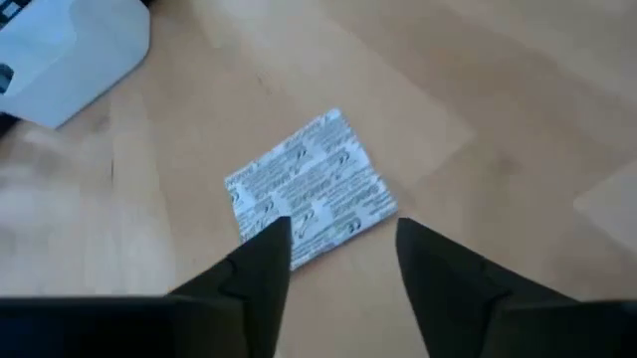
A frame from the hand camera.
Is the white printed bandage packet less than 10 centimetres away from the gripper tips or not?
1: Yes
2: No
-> 1: Yes
